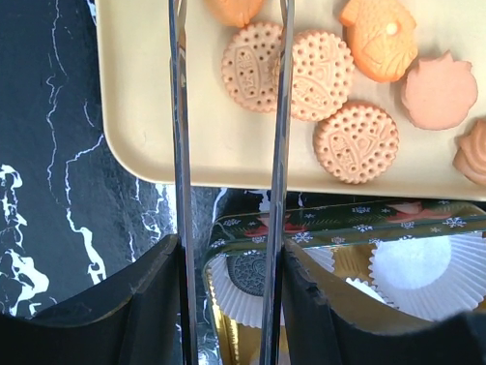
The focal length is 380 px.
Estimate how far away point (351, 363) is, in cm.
6.2
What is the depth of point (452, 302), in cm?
23.0
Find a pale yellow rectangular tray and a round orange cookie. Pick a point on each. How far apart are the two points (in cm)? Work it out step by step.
Pale yellow rectangular tray: pixel (470, 8), depth ~ 20.3 cm
Round orange cookie: pixel (356, 142), depth ~ 22.0 cm
Difference in the image plane ~ 9.1 cm
Depth difference = 22.0 - 20.3 = 1.7 cm
Distance = sqrt(difference in the image plane**2 + depth difference**2) = sqrt(9.1**2 + 1.7**2) = 9.3 cm
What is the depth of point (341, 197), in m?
0.244
